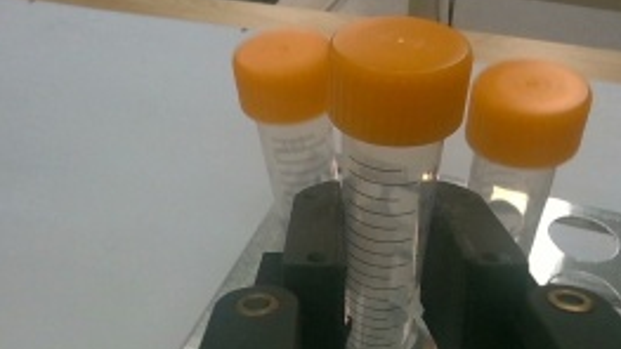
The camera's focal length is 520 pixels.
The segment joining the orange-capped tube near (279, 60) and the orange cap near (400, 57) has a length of 0.045 m.
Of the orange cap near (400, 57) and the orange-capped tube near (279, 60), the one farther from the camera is the orange-capped tube.
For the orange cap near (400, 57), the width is 0.017 m.
